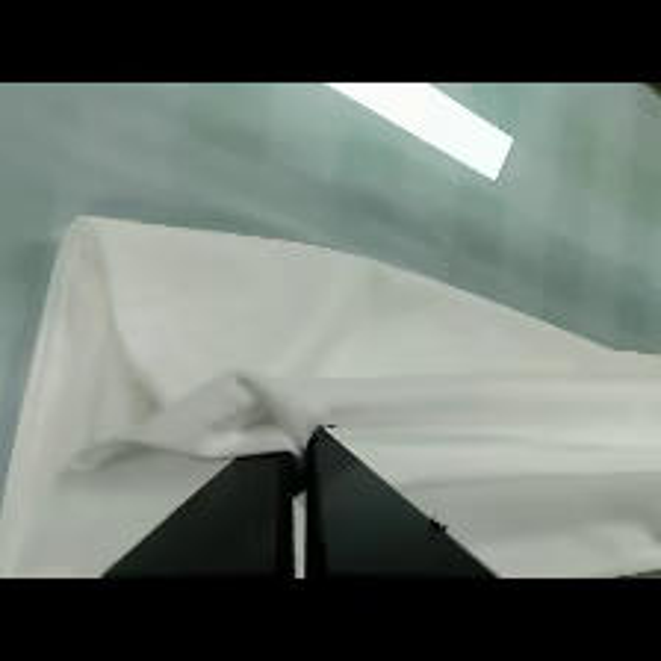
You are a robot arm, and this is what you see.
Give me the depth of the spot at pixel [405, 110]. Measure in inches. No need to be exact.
Its depth is about 14 inches.
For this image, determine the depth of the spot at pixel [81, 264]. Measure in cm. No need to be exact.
About 25 centimetres from the camera.
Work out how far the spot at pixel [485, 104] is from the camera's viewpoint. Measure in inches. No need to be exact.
15 inches.
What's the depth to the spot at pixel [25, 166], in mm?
245 millimetres from the camera.
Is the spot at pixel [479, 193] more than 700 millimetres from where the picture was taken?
no
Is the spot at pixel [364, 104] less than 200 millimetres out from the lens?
no
